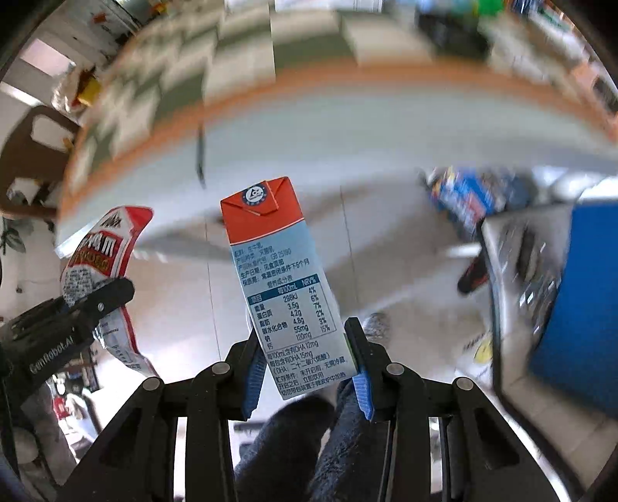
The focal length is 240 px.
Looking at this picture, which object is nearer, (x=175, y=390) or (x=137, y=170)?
(x=175, y=390)

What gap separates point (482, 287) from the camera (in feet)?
2.35

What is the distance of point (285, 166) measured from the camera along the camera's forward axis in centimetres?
17.5

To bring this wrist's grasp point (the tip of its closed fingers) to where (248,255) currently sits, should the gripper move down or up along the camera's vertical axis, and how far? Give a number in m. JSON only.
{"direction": "up", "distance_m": 0.040}

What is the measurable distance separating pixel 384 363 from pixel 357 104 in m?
0.17

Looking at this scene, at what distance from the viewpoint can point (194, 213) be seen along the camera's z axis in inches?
8.50

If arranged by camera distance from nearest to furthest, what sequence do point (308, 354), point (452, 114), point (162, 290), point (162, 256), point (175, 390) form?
point (175, 390) → point (308, 354) → point (452, 114) → point (162, 256) → point (162, 290)

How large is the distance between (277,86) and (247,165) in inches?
3.07

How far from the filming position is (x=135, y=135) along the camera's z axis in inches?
7.61

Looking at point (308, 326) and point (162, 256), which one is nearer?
point (308, 326)

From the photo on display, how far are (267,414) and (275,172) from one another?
0.98m

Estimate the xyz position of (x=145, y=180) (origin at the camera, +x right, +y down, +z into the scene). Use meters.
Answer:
(-0.157, -0.081, 0.183)

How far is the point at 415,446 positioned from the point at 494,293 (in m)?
0.49

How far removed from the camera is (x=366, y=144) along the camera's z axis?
0.16 meters

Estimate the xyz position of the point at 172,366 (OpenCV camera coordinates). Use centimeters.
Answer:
(-65.4, 50.0, 95.0)

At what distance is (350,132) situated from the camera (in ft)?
0.49

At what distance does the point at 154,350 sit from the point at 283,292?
124.6cm

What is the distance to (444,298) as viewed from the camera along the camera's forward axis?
0.76m

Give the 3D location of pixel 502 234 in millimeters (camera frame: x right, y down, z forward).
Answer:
(397, -61, 360)

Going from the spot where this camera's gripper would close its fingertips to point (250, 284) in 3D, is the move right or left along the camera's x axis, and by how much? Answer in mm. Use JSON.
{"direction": "left", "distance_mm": 23}

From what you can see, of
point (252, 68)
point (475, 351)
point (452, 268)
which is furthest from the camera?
point (452, 268)

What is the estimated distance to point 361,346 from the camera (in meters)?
0.09

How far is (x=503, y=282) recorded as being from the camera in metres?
0.36

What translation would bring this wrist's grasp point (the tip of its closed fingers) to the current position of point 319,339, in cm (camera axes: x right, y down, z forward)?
(0.4, -0.7, -4.1)

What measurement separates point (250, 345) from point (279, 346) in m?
0.01

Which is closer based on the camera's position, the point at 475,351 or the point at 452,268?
the point at 475,351

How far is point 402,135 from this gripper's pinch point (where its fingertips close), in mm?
150
